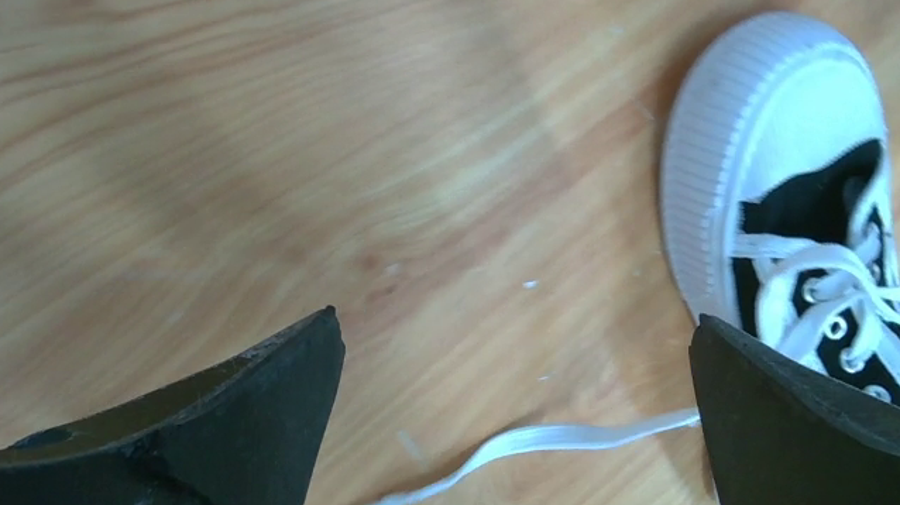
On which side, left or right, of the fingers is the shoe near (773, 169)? Right.
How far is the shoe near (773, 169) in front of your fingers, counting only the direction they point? 6.5 centimetres.
